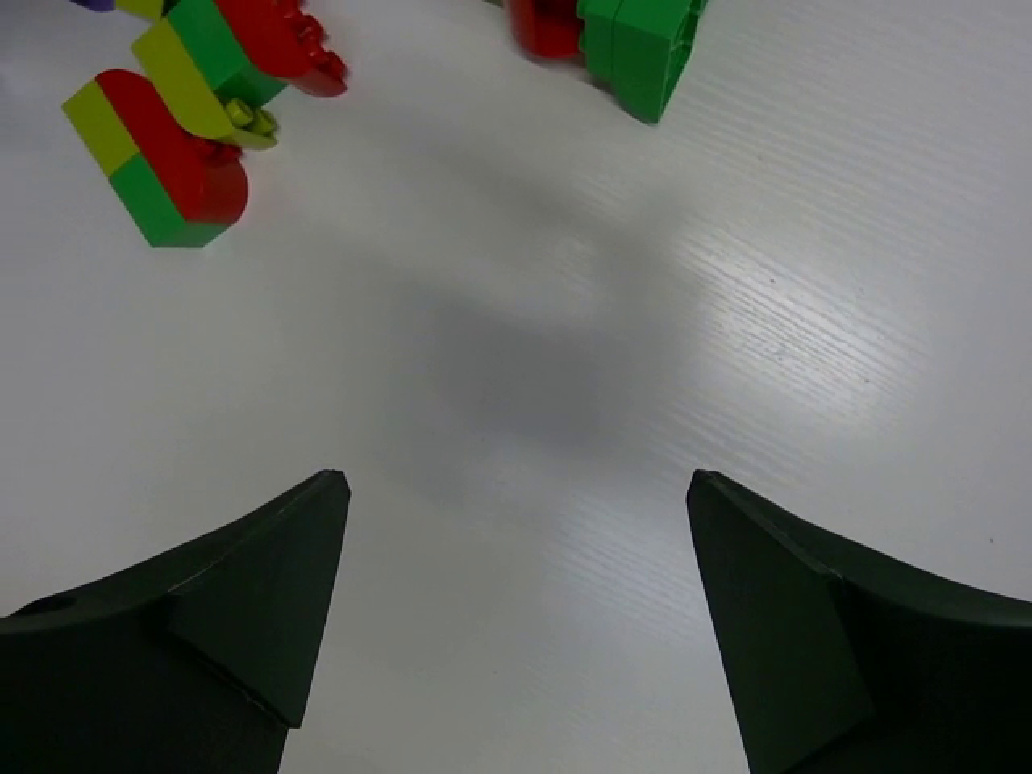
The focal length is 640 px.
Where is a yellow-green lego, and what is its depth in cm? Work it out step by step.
Location: (91, 113)
Edge pixels: (77, 92), (123, 163)
Apparent size = √((123 − 77)² + (163 − 92)²) = 85 px
Real size ≈ 3.2 cm
Distance = focal length × real size / apparent size = 640 × 3.2 / 85 = 24.1 cm
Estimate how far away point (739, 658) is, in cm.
11.7
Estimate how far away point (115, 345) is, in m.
0.300
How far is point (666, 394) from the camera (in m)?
0.262
